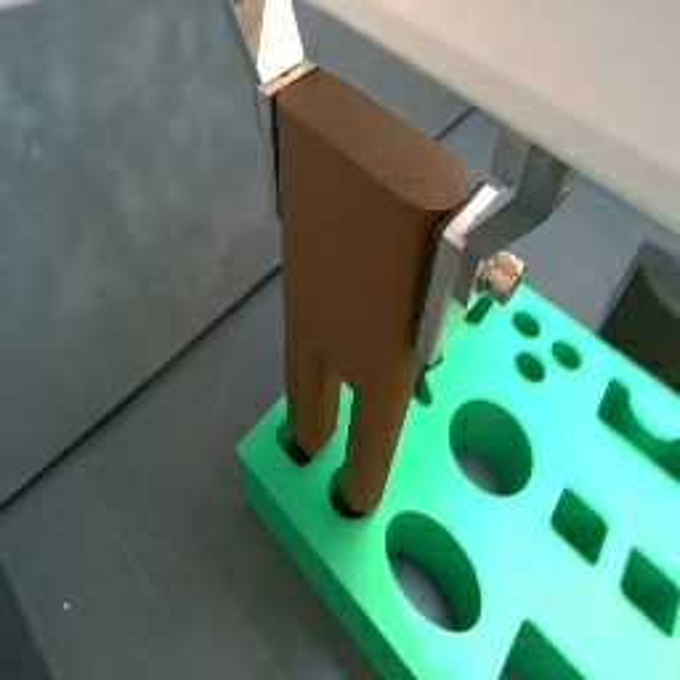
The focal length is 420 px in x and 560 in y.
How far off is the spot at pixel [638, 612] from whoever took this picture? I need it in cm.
24

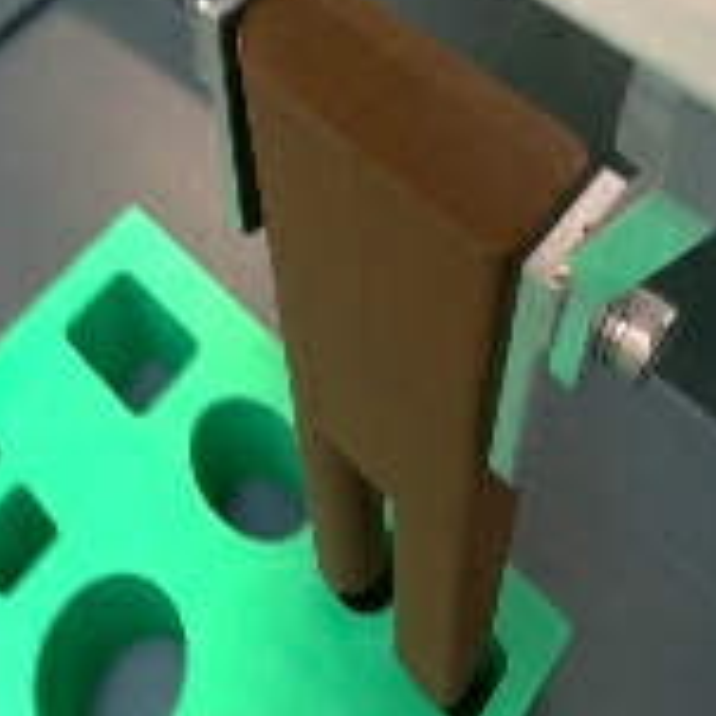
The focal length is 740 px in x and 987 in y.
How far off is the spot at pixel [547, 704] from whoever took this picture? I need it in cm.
28

